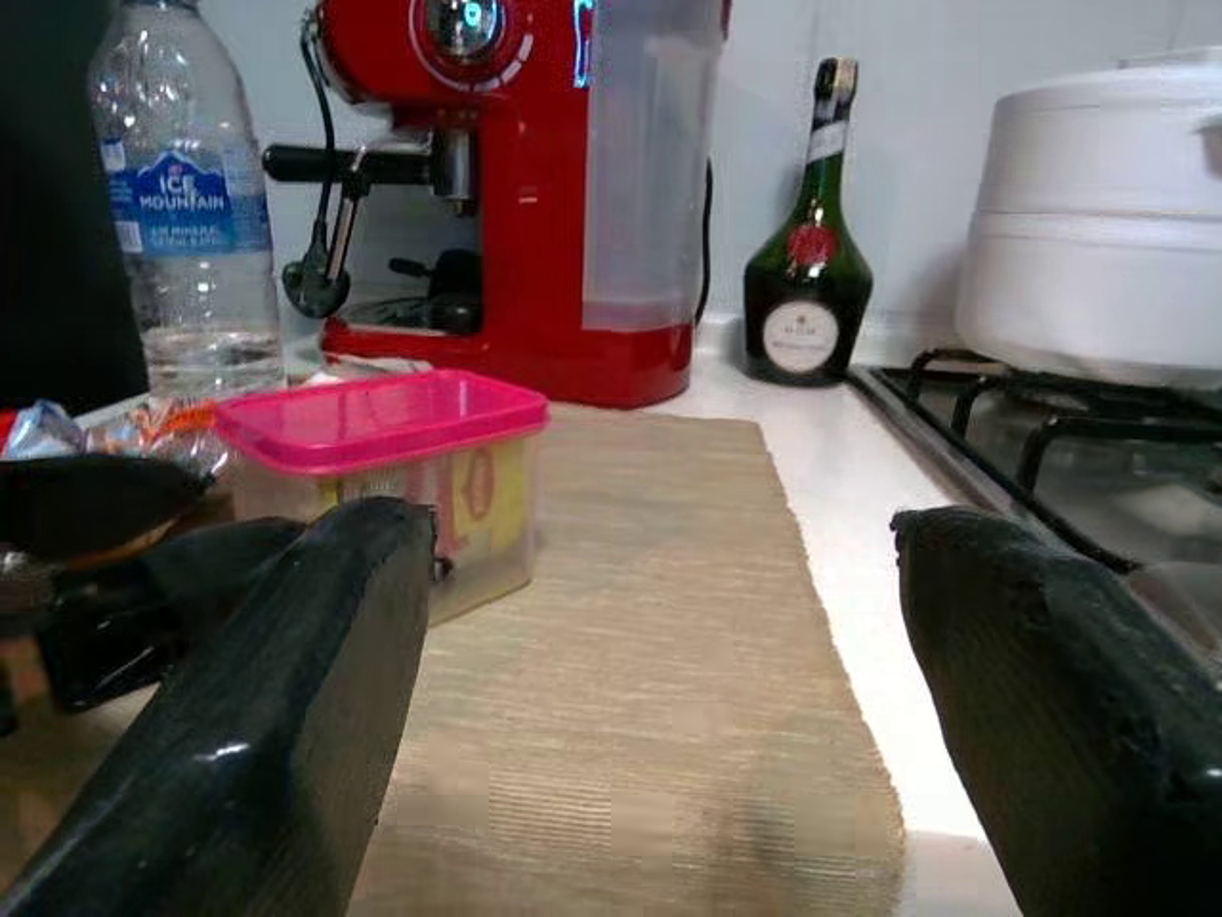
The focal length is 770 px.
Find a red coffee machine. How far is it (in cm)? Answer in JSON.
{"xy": [554, 115], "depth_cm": 46.3}
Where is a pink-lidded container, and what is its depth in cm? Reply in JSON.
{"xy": [443, 438], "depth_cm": 21.9}
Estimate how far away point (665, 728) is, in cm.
20.1
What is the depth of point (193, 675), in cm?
6.2
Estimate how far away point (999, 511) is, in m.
0.35
